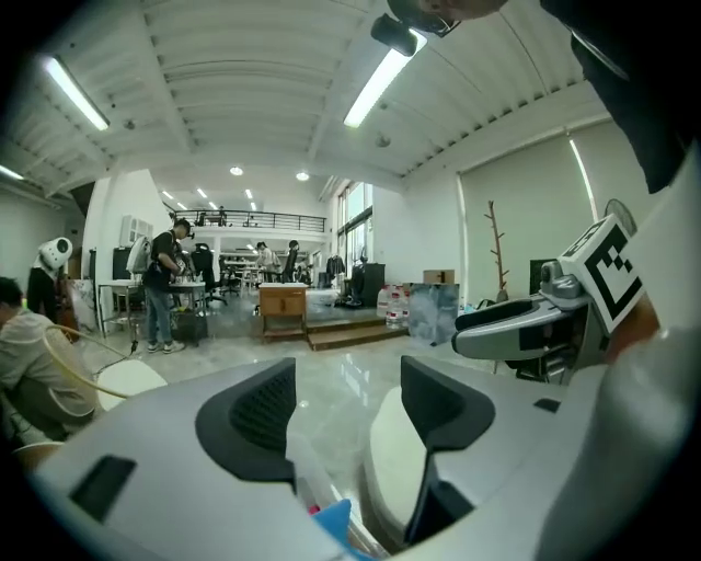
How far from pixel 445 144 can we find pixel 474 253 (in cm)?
166.0

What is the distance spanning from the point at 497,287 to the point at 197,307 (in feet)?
12.92

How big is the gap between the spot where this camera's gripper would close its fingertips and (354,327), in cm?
259.0

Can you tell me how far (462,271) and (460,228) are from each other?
650 millimetres

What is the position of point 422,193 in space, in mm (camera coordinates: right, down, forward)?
(1471, -1608, 2878)

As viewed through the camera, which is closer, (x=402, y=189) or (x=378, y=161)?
(x=378, y=161)

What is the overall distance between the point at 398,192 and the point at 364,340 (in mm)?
2869

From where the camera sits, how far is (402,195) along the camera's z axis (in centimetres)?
342.2

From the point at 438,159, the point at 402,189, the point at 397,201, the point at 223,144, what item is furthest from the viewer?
the point at 397,201

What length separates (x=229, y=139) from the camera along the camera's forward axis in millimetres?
1661

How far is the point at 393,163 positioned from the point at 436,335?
2.67 m

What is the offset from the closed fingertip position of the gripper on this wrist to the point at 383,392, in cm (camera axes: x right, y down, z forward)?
(31.1, 95.4, 112.5)

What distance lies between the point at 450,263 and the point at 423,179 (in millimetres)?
1754

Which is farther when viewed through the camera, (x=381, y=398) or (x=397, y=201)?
(x=397, y=201)

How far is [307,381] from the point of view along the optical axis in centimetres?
135.9

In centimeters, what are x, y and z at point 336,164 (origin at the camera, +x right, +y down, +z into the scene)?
(-16.8, -189.3, 252.1)

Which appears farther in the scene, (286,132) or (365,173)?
(365,173)

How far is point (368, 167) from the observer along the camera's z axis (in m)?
2.57

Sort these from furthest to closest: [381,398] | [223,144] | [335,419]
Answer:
[223,144]
[381,398]
[335,419]

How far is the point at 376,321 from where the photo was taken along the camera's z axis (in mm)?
2710

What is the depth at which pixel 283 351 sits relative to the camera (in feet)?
6.24

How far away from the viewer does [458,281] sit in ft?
7.19

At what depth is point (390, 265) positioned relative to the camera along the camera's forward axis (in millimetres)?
3805

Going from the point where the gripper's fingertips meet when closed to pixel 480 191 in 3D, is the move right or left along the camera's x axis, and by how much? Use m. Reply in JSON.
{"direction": "right", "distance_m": 2.025}

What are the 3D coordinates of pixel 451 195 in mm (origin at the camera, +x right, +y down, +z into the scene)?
(1713, -1310, 2289)

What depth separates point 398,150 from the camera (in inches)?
81.73

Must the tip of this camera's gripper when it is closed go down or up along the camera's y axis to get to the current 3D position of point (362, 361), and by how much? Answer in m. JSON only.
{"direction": "down", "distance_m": 0.943}
